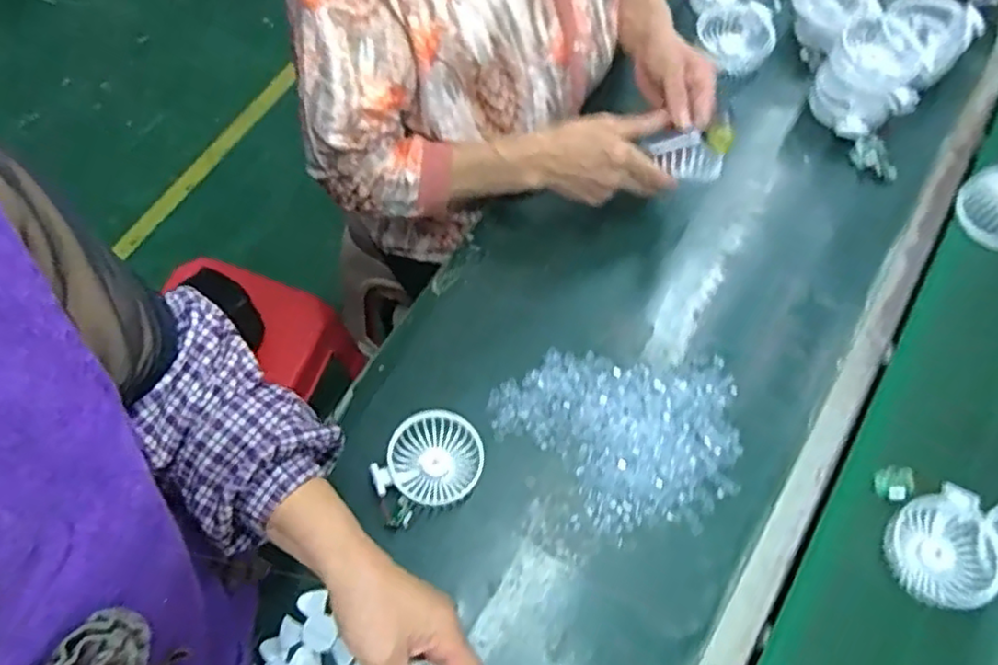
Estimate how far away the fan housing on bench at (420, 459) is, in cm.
64.3
